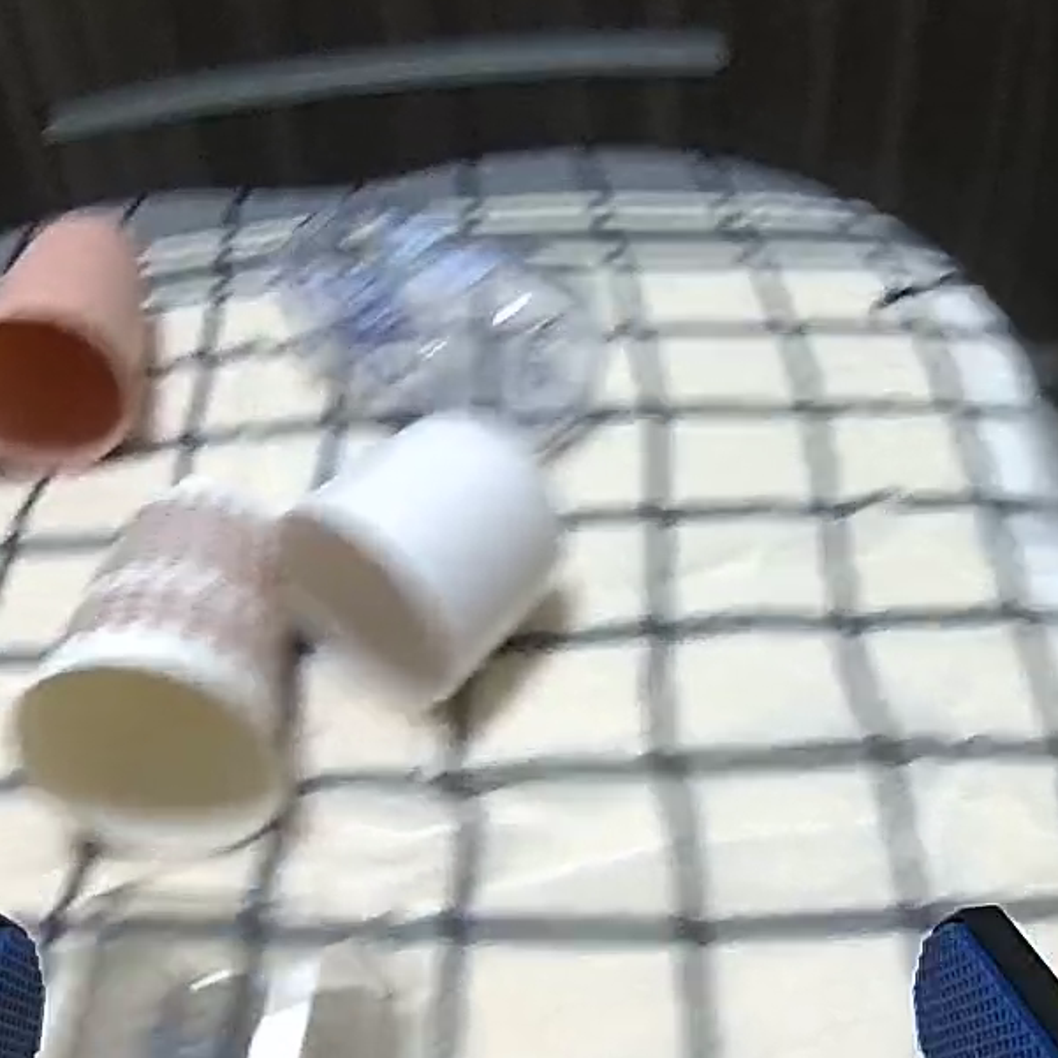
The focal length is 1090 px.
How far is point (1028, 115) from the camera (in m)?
0.838
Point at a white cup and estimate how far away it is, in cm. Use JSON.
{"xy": [426, 551], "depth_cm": 27.9}
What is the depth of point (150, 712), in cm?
25.8
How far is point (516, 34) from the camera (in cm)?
81.0
